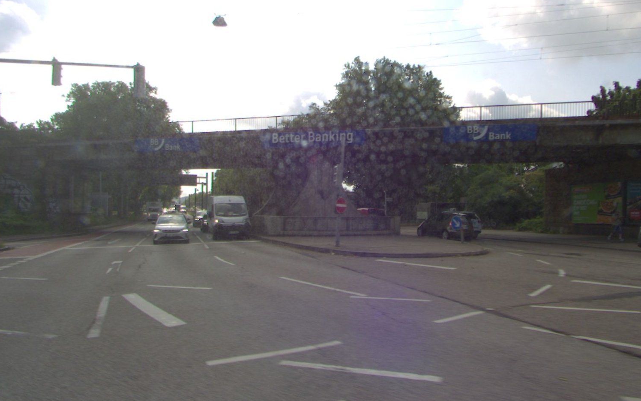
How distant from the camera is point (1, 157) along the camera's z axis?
33.6 metres

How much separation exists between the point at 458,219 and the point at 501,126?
18.2 feet

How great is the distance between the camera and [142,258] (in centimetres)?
1454

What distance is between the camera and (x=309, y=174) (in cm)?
2727

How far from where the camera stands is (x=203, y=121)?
2916cm

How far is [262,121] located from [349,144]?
6.21 metres

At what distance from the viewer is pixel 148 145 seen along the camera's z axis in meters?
30.1

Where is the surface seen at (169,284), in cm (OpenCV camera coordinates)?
(-322, 173, 913)

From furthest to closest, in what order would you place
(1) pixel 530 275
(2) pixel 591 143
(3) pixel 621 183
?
(3) pixel 621 183
(2) pixel 591 143
(1) pixel 530 275

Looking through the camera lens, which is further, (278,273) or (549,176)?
(549,176)

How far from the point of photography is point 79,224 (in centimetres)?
3993

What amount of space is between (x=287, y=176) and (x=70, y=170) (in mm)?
18498

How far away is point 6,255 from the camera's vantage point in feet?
50.6

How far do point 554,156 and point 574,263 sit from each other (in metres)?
16.8

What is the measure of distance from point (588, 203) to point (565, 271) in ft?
65.8

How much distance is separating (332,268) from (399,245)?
5842 millimetres

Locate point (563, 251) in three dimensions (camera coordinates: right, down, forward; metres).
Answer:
(11.10, 2.21, 18.69)

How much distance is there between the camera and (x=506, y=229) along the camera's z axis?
120 ft

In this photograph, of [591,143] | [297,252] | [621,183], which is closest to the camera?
[297,252]

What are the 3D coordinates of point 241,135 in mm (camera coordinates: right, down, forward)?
(-5144, -4080, 27979)

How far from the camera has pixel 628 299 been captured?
22.8ft

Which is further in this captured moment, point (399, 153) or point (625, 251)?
point (399, 153)

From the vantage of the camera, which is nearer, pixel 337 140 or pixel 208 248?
pixel 208 248
